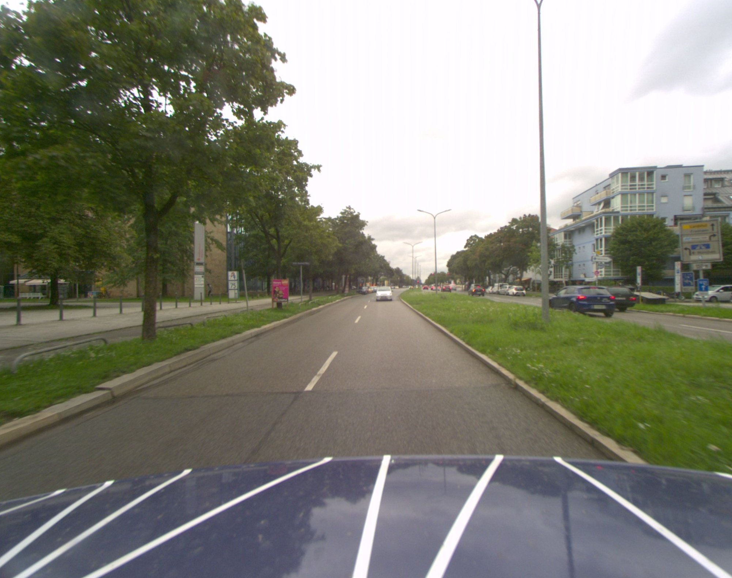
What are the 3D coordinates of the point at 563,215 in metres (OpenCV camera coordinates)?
(35.41, -13.12, 57.06)

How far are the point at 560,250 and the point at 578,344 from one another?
185 ft

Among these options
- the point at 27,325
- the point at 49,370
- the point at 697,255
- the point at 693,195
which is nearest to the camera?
the point at 49,370

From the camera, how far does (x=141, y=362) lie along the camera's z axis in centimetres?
701

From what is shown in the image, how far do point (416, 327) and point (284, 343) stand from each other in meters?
5.49

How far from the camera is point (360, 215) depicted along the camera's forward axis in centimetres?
4918

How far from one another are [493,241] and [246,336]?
57546 millimetres

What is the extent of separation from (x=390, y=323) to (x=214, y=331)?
7.02m

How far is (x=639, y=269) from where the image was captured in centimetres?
3428

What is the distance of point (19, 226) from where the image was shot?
831 inches

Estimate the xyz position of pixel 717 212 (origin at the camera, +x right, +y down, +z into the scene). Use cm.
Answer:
(4491, -968, 3932)

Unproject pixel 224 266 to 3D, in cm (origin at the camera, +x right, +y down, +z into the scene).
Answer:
(-2169, -351, 5330)

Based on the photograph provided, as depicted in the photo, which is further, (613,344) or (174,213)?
(174,213)

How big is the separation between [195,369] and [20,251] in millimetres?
21901

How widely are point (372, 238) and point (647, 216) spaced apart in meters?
35.4

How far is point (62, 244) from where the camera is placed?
21.8 metres

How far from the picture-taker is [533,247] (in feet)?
176

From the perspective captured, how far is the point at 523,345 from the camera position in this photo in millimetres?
7522

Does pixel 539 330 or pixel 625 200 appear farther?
pixel 625 200

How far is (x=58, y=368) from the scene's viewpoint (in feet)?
21.2

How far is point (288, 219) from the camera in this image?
1806 centimetres

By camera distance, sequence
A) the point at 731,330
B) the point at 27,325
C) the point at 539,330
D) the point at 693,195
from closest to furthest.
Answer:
the point at 539,330, the point at 731,330, the point at 27,325, the point at 693,195

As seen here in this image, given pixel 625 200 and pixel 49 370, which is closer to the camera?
pixel 49 370
